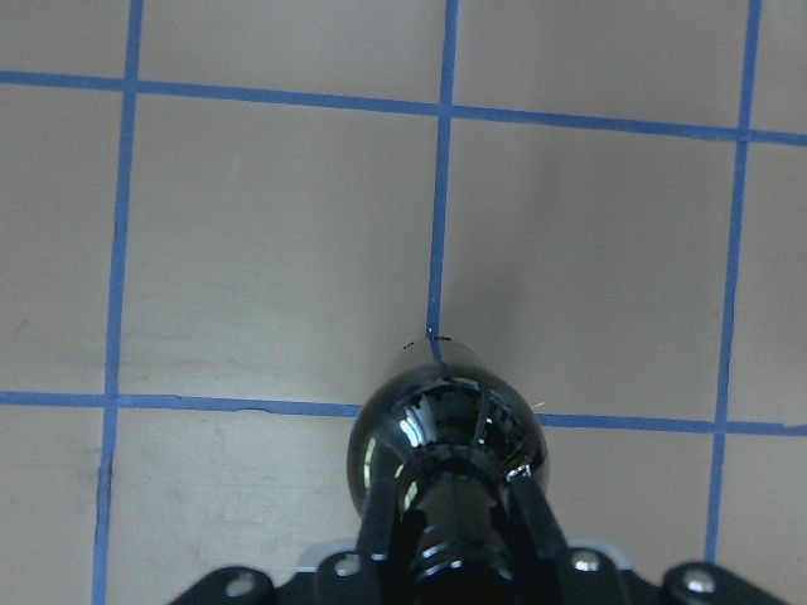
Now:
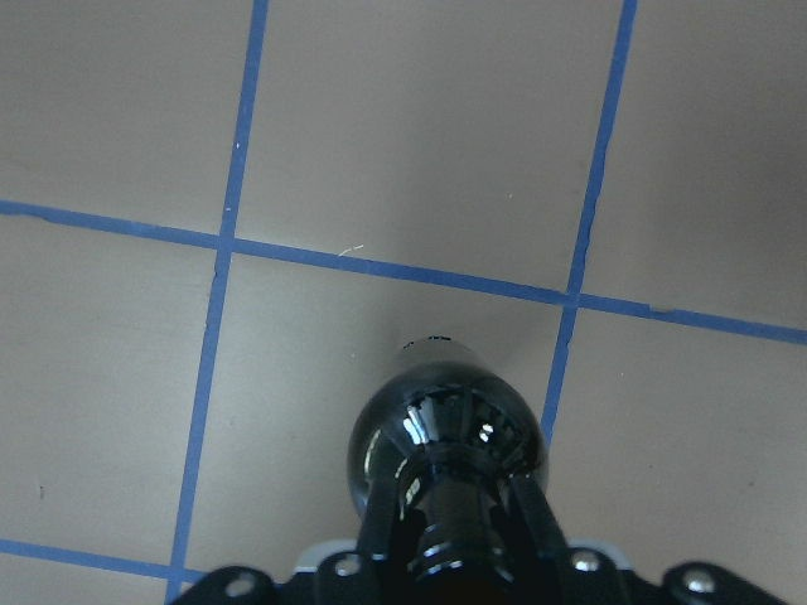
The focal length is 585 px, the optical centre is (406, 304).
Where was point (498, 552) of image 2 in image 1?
on the gripper
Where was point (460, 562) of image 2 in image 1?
on the gripper
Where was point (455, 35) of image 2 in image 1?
[603, 220]
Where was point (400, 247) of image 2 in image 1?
[575, 400]
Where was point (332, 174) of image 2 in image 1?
[512, 345]
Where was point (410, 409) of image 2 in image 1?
moved
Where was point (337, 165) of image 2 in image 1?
[516, 337]
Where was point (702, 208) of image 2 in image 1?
out of view
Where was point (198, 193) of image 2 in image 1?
hidden
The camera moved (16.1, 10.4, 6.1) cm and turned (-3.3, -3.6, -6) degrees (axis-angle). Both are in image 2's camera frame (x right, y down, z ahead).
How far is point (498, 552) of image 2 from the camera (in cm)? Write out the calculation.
Same point in image 1: it moves with the camera, so can't triangulate
Estimated depth ~ 11.6 cm
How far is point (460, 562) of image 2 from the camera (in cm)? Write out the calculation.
Same point in image 1: it moves with the camera, so can't triangulate
Estimated depth ~ 11.3 cm
